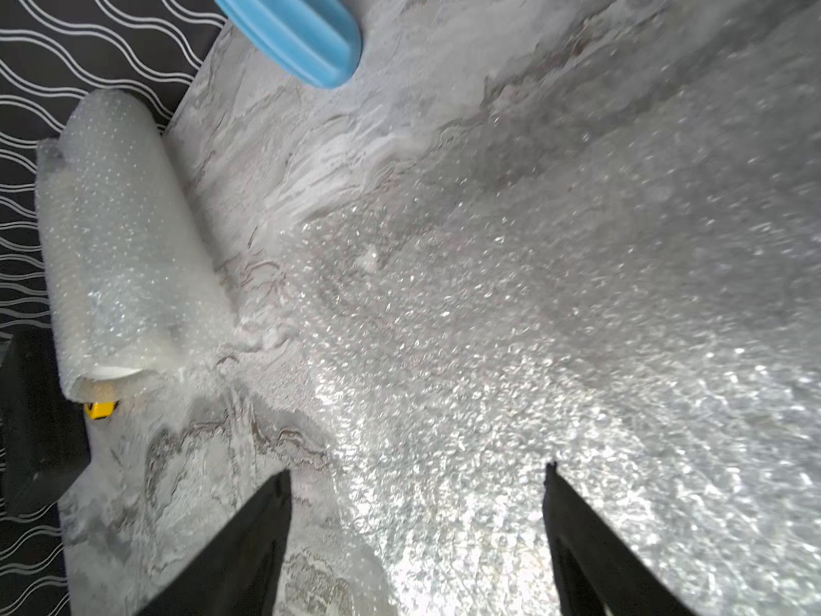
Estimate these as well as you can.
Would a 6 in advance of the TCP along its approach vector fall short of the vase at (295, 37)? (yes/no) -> yes
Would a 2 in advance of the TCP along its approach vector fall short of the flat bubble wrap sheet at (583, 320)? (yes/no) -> yes
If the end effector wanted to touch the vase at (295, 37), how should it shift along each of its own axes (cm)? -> In the end effector's own frame, reaching the vase at (295, 37) takes a move of 8.5 cm to the left, 13.2 cm up and 20.9 cm forward.
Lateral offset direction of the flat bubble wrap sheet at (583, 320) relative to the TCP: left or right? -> Compared with the jaws, the flat bubble wrap sheet at (583, 320) is off to the right.
